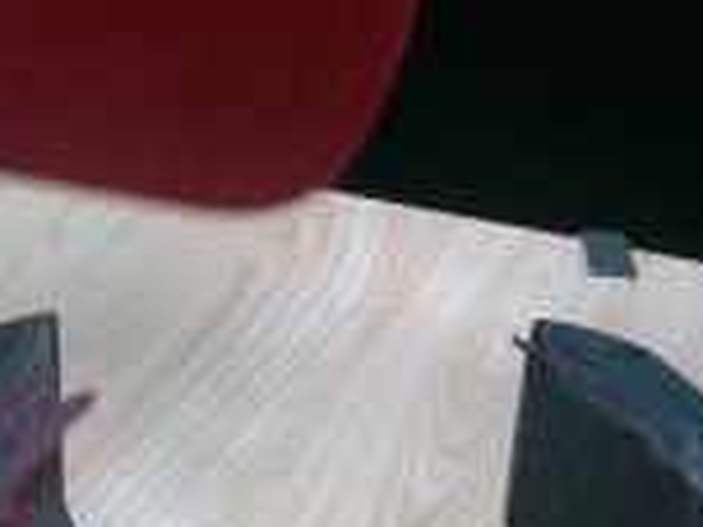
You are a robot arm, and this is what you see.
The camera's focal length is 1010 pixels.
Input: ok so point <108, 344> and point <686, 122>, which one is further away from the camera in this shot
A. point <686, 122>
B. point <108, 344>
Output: A.
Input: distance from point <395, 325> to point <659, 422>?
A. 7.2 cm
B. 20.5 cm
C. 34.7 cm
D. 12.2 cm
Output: C.
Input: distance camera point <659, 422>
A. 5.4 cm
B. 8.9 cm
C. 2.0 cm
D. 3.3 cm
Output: B.
